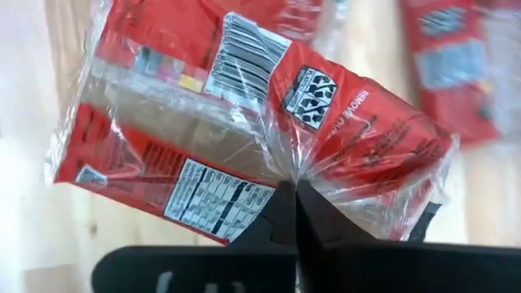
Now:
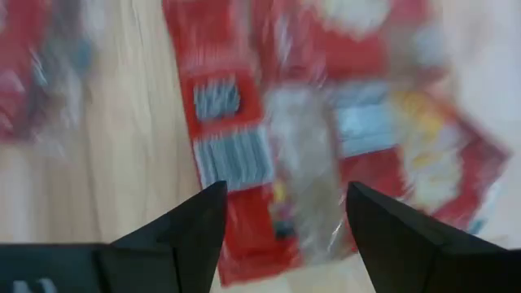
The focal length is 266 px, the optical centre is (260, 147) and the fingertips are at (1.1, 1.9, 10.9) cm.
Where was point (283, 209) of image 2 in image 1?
[489, 99]
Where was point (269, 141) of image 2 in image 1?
[484, 49]
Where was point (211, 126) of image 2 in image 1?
[441, 39]
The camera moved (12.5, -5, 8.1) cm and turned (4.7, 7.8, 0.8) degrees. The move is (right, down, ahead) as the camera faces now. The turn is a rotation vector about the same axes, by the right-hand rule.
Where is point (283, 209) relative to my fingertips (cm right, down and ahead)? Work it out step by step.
Same point in image 1: (489, 99)
Lens distortion: small
Corrected for the turn = (489, 99) rotated by (-4.7, -7.8, -0.8) degrees = (430, 122)
Disparity in x = 430 − 283 = 147 px
Pixels from centre = 430 − 260 = 170 px
Depth = (focal length × move right − pixels from centre × move ahead) / disparity = (266 × 12.5 − 170 × 8.1) / 147 = (3325 − 1377) / 147 = 1948 / 147 = 13.3 cm
Right of the camera = (x − centre x) × depth / focal length = (283 − 260) × 13.3 / 266 = 1.2 cm
Down from the camera = (y − centre y) × depth / focal length = (209 − 147) × 13.3 / 266 = 3.1 cm
Offset = (right, down, depth) − fingertips = (1.2, 3.1, 13.3) − (1.1, 1.9, 10.9) = (0.1, 1.2, 2.4) cm
Between the fingers? no
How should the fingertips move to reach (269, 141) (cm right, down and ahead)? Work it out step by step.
Same point in image 1: (484, 49)
Lens distortion: small
Corrected for the turn = (484, 49) rotated by (-4.7, -7.8, -0.8) degrees = (423, 78)
Disparity in x = 423 − 269 = 154 px
Pixels from centre = 423 − 260 = 163 px
Depth = (focal length × move right − pixels from centre × move ahead) / disparity = (266 × 12.5 − 163 × 8.1) / 154 = (3325 − 1320.3) / 154 = 2004.7 / 154 = 13.0 cm
Right of the camera = (x − centre x) × depth / focal length = (269 − 260) × 13.0 / 266 = 0.4 cm
Down from the camera = (y − centre y) × depth / focal length = (141 − 147) × 13.0 / 266 = -0.3 cm
Offset = (right, down, depth) − fingertips = (0.4, -0.3, 13.0) − (1.1, 1.9, 10.9) = (-0.7, -2.2, 2.1) cm
Between the fingers? no
